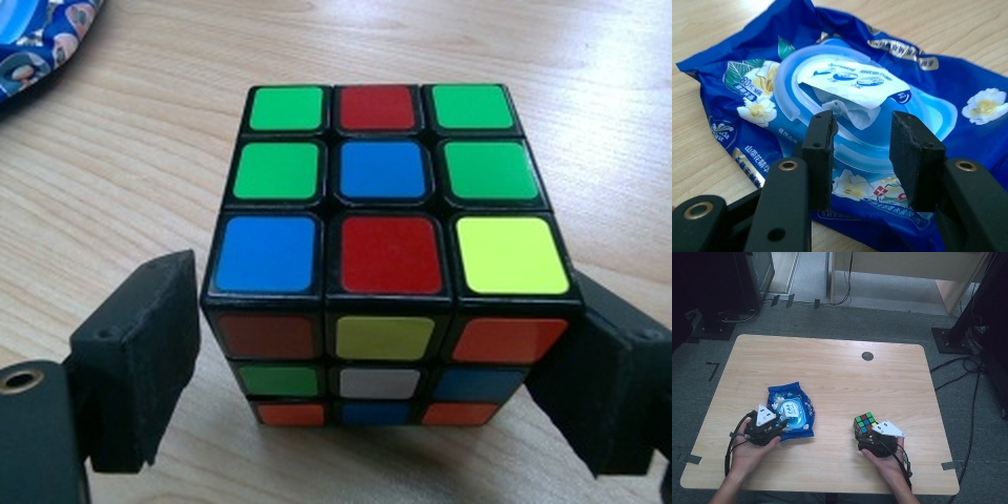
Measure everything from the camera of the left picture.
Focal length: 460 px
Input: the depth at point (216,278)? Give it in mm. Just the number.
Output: 63
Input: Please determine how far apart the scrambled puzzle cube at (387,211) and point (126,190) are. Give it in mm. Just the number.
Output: 122
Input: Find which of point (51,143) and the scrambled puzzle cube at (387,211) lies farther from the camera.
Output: point (51,143)
